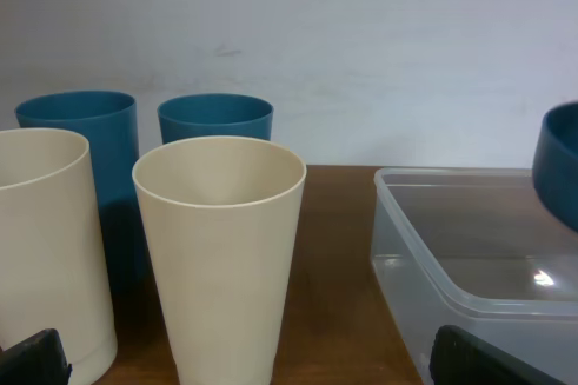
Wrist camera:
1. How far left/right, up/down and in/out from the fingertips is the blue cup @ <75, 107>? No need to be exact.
left 154 mm / up 9 mm / forward 266 mm
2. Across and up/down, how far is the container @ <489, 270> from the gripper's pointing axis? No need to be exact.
right 247 mm / down 156 mm
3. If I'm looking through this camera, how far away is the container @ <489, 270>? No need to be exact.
roughly 396 mm
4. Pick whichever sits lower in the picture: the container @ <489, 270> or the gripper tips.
the gripper tips
